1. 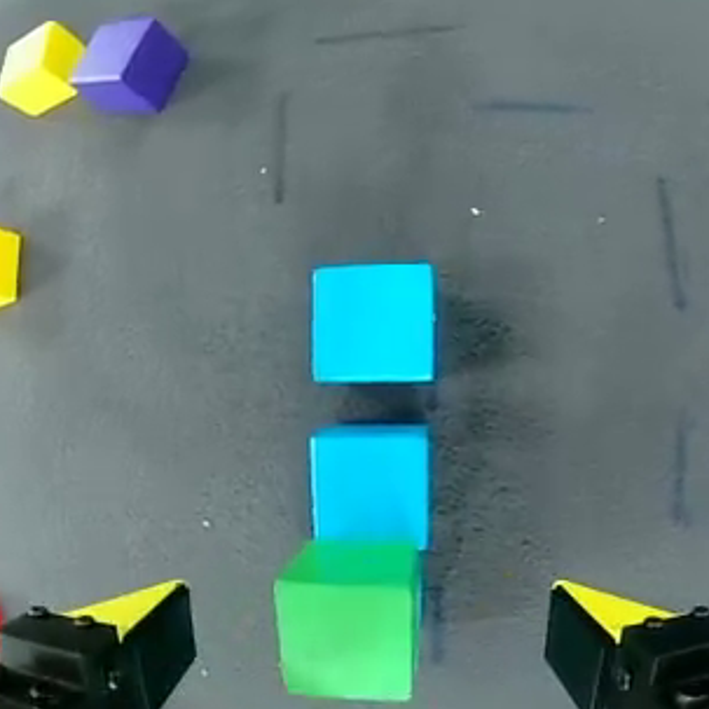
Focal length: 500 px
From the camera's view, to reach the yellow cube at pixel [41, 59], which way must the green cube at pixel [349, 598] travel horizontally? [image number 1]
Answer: Left
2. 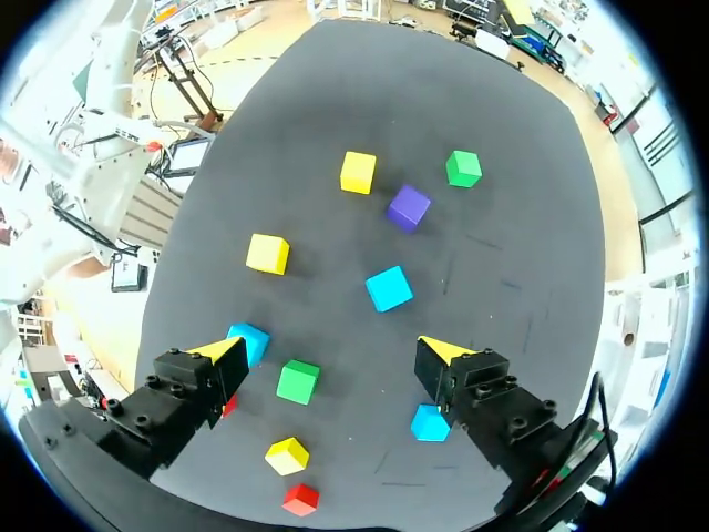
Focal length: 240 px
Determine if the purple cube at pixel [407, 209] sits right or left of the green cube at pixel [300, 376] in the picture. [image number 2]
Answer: Right
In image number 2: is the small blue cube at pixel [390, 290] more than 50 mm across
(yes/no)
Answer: No
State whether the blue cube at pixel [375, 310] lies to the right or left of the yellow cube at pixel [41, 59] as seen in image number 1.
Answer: Right
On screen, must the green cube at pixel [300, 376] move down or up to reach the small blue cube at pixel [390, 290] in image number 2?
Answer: Up
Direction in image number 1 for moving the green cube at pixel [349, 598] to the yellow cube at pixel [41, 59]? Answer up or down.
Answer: Up
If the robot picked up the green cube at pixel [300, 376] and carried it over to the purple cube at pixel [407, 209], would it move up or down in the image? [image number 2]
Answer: Up
